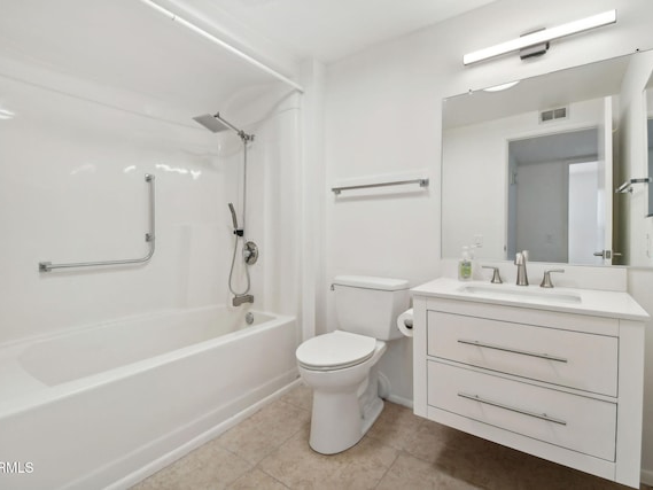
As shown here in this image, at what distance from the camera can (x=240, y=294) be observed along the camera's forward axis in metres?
2.52

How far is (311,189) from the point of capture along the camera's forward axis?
2.19 meters

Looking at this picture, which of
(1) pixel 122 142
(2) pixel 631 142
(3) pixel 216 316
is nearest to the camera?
(2) pixel 631 142

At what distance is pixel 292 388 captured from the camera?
2.13 meters

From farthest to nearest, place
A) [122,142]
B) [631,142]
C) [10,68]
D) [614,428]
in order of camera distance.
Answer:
1. [122,142]
2. [10,68]
3. [631,142]
4. [614,428]

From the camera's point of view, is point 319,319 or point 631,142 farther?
point 319,319

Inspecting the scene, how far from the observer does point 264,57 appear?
6.45 ft

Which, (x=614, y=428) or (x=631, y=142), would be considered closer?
(x=614, y=428)

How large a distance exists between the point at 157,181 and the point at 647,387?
297 cm

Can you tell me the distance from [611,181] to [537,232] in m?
0.34

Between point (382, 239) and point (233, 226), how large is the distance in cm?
130

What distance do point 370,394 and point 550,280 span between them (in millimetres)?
1137

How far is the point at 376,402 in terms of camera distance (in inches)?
75.1

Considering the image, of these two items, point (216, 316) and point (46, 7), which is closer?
point (46, 7)

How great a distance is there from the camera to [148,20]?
164 centimetres

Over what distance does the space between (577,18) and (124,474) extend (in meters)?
2.83

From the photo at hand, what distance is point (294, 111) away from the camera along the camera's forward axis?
7.12 feet

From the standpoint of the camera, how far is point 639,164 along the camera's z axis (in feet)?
4.32

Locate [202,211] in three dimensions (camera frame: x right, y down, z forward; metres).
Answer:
(-1.04, -0.28, 2.55)

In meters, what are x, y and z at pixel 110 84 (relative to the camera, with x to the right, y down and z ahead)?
(-1.43, -1.06, 2.01)

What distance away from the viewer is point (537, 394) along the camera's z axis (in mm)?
1165

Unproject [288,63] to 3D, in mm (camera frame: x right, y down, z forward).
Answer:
(-265, -1250, 2134)

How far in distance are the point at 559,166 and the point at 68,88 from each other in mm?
2745
